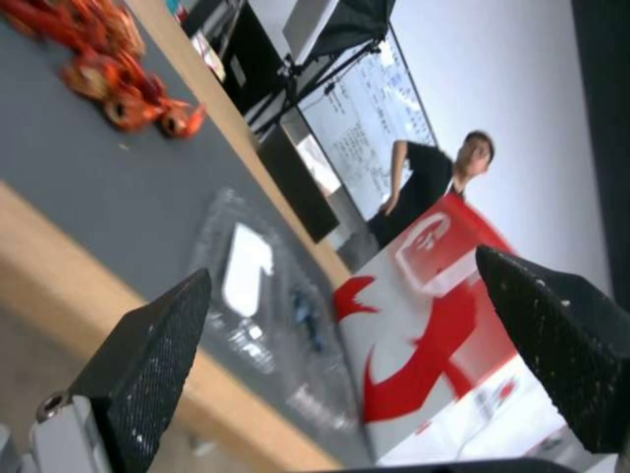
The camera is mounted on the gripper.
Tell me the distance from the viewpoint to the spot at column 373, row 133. 2719 millimetres
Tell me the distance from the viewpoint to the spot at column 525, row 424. 482 millimetres
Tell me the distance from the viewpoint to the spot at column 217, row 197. 423 millimetres
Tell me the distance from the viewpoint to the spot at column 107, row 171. 259 millimetres
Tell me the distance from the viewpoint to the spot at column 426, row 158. 1929 millimetres
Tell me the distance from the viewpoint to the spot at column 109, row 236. 227 millimetres
